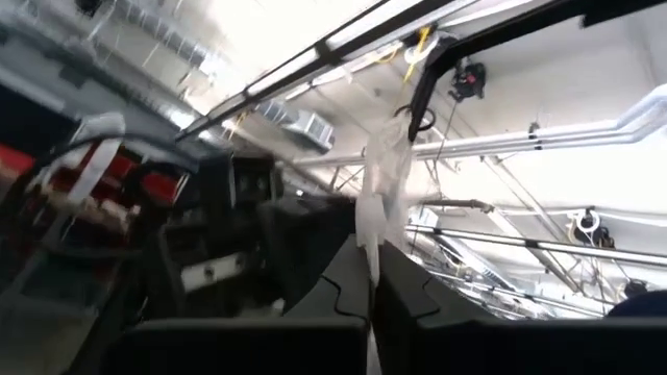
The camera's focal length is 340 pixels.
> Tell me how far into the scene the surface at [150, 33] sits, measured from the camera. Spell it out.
three hundred forty-four centimetres
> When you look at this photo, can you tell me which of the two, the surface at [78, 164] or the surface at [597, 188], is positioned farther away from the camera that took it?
the surface at [597, 188]
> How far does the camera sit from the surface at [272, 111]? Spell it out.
three hundred ninety centimetres
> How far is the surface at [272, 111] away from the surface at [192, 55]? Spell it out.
one hundred centimetres
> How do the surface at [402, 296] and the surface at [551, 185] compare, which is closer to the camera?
the surface at [402, 296]
